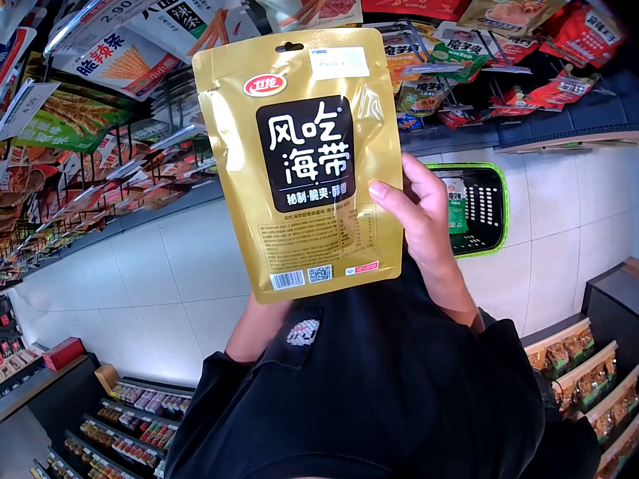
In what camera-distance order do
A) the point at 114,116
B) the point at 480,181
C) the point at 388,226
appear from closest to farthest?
the point at 388,226 < the point at 114,116 < the point at 480,181

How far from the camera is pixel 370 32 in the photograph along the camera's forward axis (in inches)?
7.10

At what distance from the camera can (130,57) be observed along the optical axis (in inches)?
9.07

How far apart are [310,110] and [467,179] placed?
1217 mm

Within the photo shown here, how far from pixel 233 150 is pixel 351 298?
8.75 inches

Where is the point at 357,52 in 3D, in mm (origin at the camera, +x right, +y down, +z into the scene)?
(40, -165, 188)

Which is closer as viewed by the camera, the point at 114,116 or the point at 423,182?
the point at 423,182

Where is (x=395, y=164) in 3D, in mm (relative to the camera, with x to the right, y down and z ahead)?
(72, -69, 229)

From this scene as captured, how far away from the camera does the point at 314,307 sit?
0.337m

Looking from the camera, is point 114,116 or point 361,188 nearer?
point 361,188

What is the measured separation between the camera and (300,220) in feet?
0.776

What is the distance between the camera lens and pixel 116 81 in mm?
266

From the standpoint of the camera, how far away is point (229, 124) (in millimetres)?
192

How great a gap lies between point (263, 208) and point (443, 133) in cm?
124.9

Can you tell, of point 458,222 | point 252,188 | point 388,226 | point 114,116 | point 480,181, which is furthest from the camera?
point 458,222

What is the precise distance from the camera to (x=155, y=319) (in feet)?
5.567

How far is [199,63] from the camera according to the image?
0.540 feet

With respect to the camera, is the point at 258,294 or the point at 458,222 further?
the point at 458,222

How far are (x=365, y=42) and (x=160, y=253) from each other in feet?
5.435

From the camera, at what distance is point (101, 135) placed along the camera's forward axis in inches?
14.19

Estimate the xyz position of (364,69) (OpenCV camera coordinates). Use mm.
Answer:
(44, -149, 194)

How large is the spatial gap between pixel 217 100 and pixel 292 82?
0.209ft

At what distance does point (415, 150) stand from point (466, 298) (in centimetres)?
107.5
